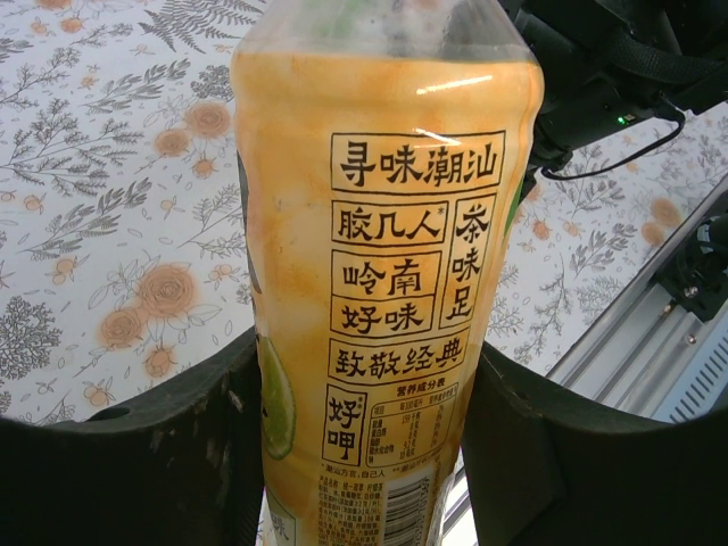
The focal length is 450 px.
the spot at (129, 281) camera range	35 cm
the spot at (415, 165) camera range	8 cm
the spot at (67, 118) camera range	39 cm
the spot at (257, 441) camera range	11 cm
